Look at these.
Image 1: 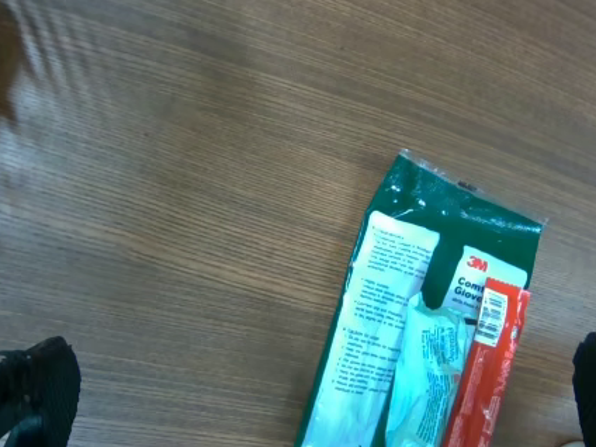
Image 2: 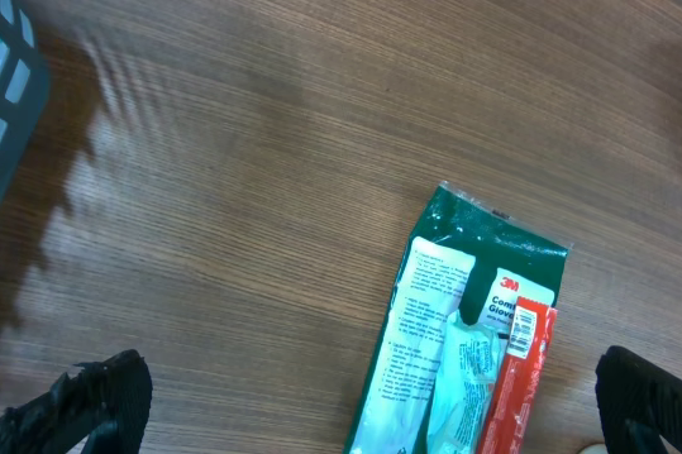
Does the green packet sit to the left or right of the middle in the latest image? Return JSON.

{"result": "right"}

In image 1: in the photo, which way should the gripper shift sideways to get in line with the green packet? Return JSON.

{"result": "right"}

